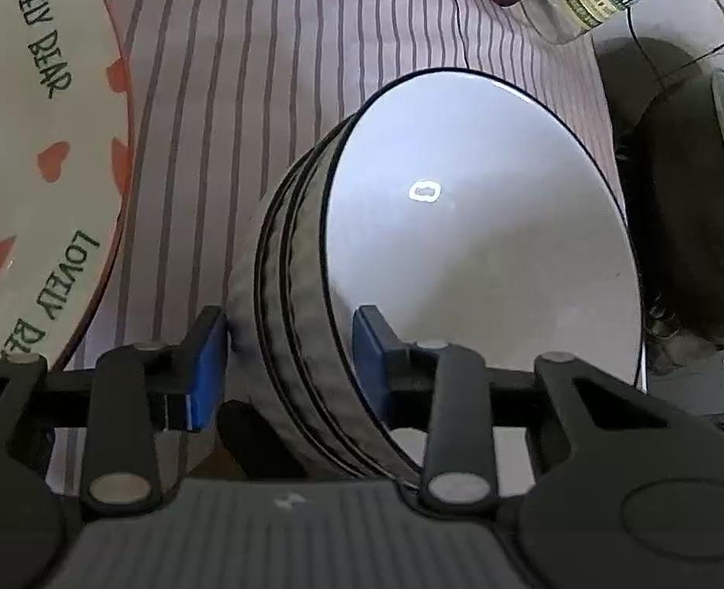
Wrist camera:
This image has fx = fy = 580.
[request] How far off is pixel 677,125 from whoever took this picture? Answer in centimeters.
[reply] About 43.7cm.
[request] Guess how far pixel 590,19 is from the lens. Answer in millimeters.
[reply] About 391mm.
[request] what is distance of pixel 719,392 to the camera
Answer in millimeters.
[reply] About 778mm.
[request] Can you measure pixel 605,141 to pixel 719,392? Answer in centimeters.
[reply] About 57.1cm.
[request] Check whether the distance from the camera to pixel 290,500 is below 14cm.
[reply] Yep.
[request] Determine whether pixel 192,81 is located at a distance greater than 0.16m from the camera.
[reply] Yep.
